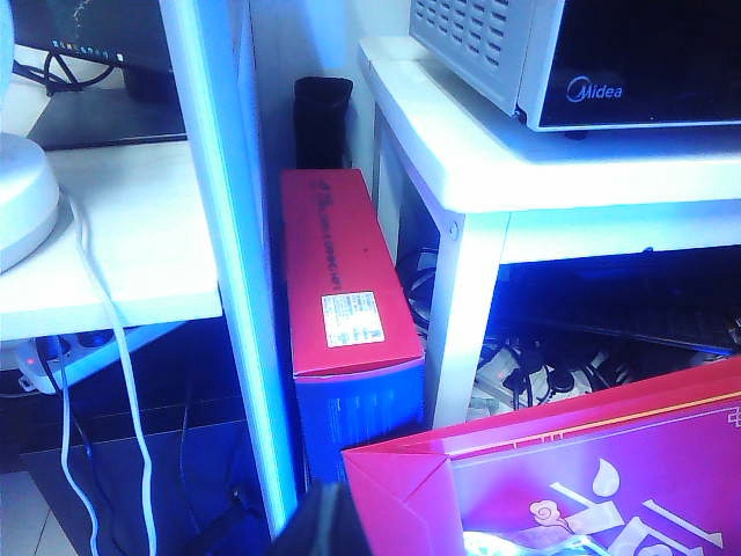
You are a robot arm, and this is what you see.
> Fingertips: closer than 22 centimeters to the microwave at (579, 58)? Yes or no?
No
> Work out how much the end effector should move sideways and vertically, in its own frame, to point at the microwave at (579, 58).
Right by 12.9 centimeters; up by 4.1 centimeters
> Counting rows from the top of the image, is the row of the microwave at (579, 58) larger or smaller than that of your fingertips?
Smaller
